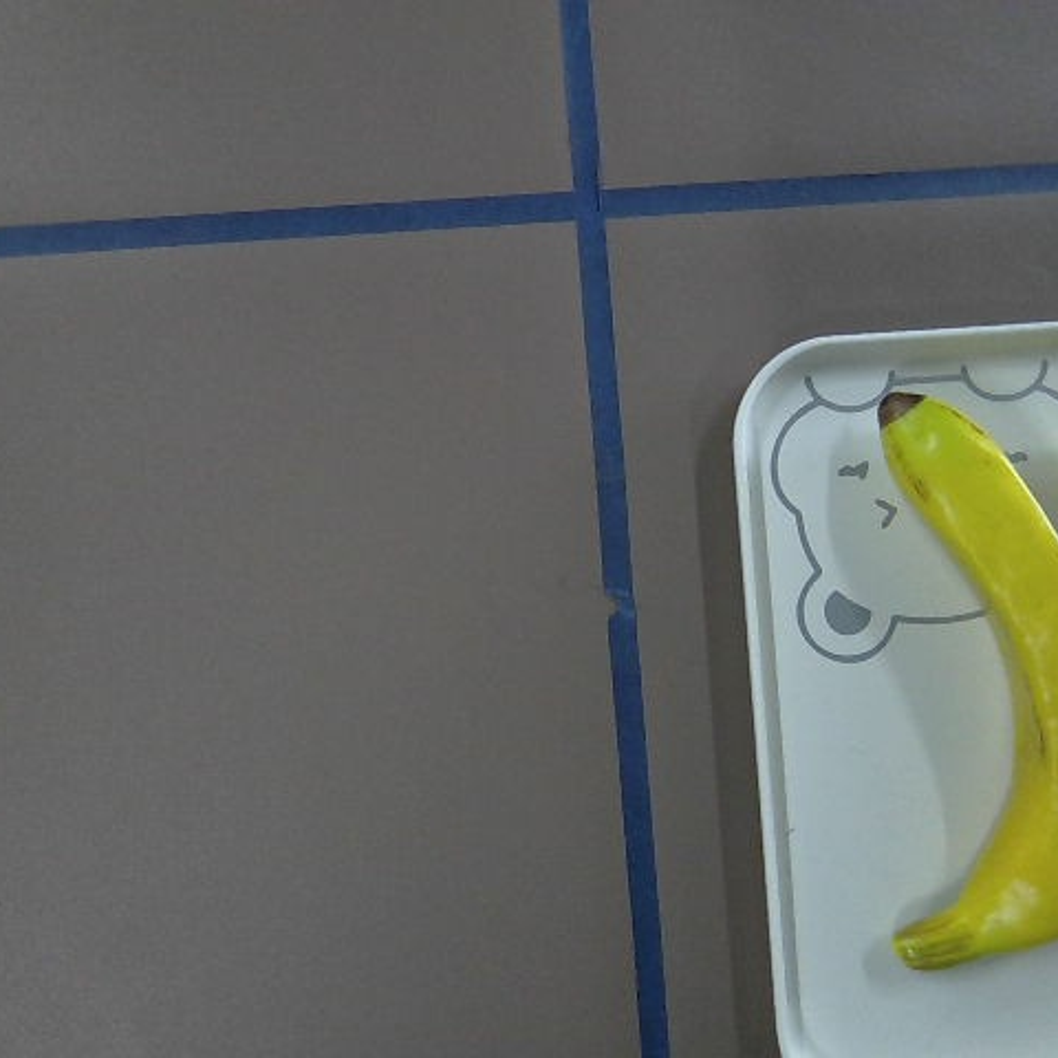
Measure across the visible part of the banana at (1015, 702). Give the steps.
True span ~ 16.3 cm
Edges: (1009, 460), (1023, 949)
Apparent span = sqrt((1023 - 1009)**2 + (949 - 460)**2) = 489 px
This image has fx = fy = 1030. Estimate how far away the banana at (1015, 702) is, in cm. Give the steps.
Distance from the camera = focal length * true span / apparent span = 1030 * 16.3 / 489 = 34.3 cm
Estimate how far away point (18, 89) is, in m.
0.335
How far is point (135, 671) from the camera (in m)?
0.340
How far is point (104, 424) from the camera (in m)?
0.338
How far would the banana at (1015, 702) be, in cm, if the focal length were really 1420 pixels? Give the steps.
Distance from the camera = focal length * true span / apparent span = 1420 * 16.3 / 489 = 47.3 cm
